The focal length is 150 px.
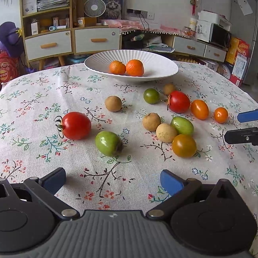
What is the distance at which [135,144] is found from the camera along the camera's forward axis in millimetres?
182

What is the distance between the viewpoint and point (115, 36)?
1010 mm

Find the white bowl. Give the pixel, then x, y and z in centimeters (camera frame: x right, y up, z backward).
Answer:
(165, 66), at (8.9, 14.7, -32.3)

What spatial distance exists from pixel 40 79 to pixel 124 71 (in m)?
0.209

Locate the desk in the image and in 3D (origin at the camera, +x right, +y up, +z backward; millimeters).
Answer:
(18,123), at (-175, 11, -189)

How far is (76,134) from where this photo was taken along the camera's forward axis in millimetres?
164

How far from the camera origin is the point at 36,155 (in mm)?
150

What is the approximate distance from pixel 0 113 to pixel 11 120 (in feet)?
0.168

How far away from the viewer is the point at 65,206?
6.0cm

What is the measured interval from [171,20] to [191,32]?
0.279 metres

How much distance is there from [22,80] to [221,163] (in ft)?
1.540

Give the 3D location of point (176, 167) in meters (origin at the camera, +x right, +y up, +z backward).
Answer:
(0.056, -0.043, -0.161)

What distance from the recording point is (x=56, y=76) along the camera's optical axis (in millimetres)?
311

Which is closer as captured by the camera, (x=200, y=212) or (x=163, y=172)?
(x=200, y=212)

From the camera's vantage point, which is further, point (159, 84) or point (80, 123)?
point (159, 84)

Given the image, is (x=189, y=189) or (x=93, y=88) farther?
(x=93, y=88)

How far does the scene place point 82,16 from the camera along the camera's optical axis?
35.18 inches

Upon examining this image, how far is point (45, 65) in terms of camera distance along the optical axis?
98.5cm

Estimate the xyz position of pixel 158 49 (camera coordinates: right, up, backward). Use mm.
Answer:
(284, 714, -1171)
